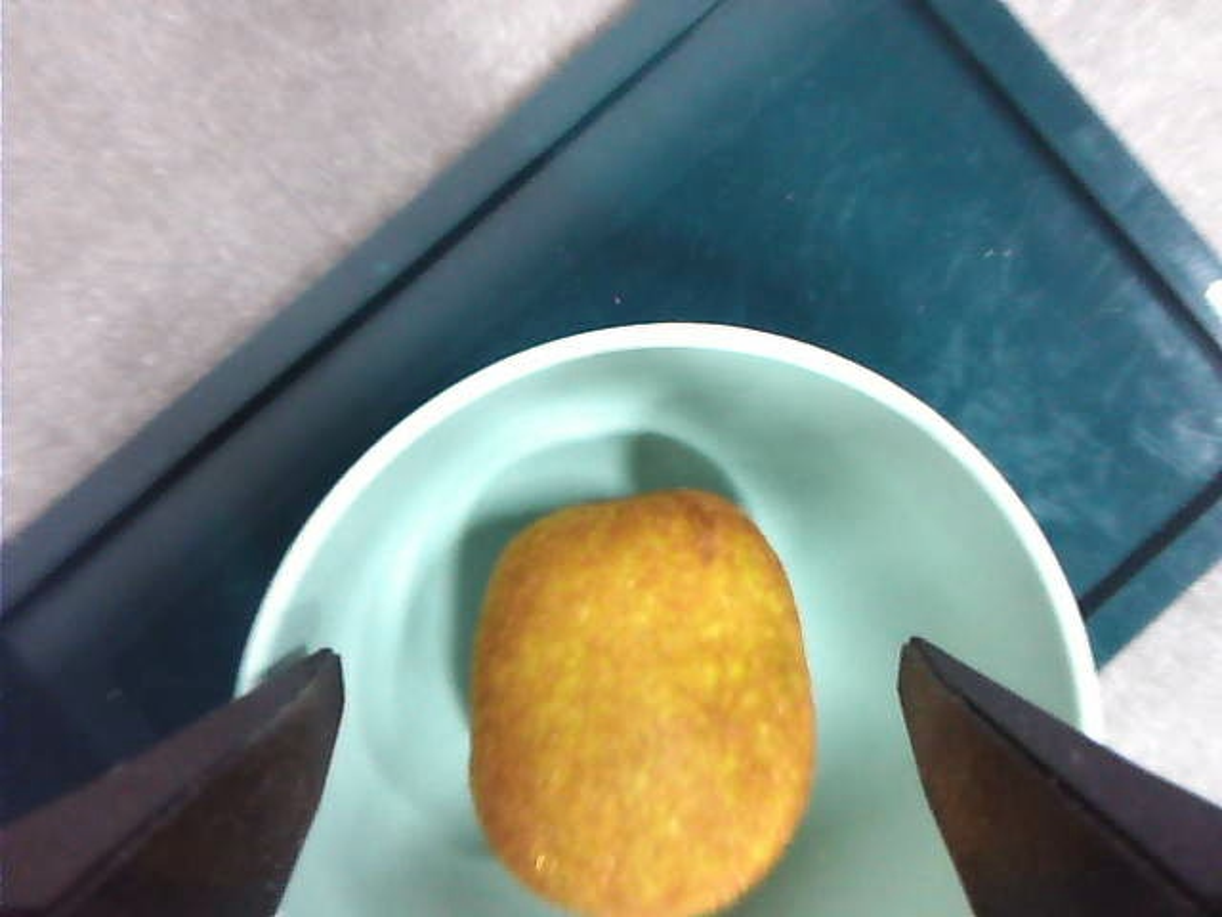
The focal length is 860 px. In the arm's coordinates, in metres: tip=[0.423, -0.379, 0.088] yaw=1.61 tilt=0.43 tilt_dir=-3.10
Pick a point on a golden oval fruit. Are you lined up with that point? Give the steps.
Golden oval fruit: at (642, 698)
Where the gripper would land: (632, 659)
Gap right in the image ≈ 0.002 m
Gap up in the image ≈ -0.006 m
Image right, in the arm's axes = (cos(yaw), sin(yaw)) = (cos(1.61), sin(1.61)) = (-0.039, 0.999)
Image up, in the arm's axes = (-sin(yaw), cos(yaw)) = (-0.999, -0.039)
Move = gap right * image right + gap up * image up = 0.002 * (-0.039, 0.999) + (-0.006) * (-0.999, -0.039) = (0.006, 0.002) m
New position = tip + move = (0.423, -0.379) + (0.006, 0.002) = (0.429, -0.377) m
Distance to move = sqrt(0.006^2 + 0.002^2) = 0.006 m
Lined up (within 0.02 m)? 0.006 < 0.02, so yes
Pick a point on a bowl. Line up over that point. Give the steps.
Bowl: at (900, 497)
Where the gripper would land: (632, 659)
Gap right in the image ≈ 0.046 m
Gap up in the image ≈ 0.024 m
Image right, in the arm's axes = (cos(yaw), sin(yaw)) = (cos(1.61), sin(1.61)) = (-0.039, 0.999)
Image up, in the arm's axes = (-sin(yaw), cos(yaw)) = (-0.999, -0.039)
Move = gap right * image right + gap up * image up = 0.046 * (-0.039, 0.999) + 0.024 * (-0.999, -0.039) = (-0.026, 0.045) m
New position = tip + move = (0.423, -0.379) + (-0.026, 0.045) = (0.397, -0.334) m
Distance to move = sqrt((-0.026)^2 + 0.045^2) = 0.052 m
Lined up already (within 0.02 m)? 0.052 >= 0.02, so no
